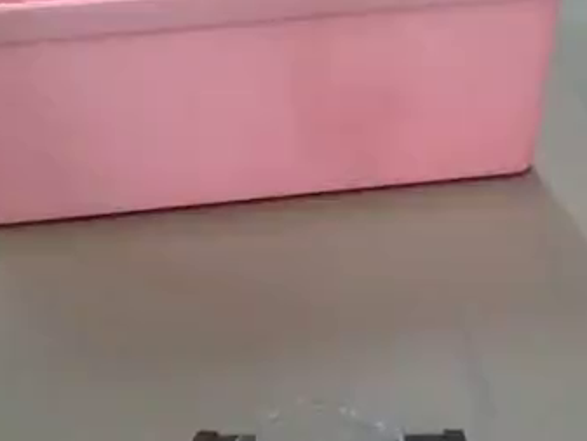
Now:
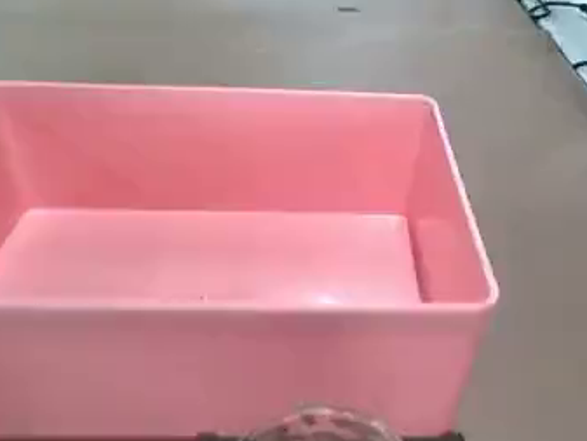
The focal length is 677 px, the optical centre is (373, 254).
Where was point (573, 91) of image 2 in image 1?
out of view
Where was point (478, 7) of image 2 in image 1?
out of view
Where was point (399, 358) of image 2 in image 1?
[470, 49]
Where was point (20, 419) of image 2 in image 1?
[66, 186]
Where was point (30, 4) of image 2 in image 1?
out of view
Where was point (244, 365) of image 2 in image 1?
[302, 74]
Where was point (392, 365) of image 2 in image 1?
[464, 60]
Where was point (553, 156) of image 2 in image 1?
out of view
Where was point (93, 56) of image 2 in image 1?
out of view
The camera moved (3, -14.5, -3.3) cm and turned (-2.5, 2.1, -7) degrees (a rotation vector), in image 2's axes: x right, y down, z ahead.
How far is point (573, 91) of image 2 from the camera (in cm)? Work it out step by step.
Same point in image 1: out of view, so can't triangulate
Estimated depth ≈ 79.5 cm
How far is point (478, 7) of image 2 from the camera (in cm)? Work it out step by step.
Same point in image 1: out of view, so can't triangulate
Estimated depth ≈ 105.7 cm
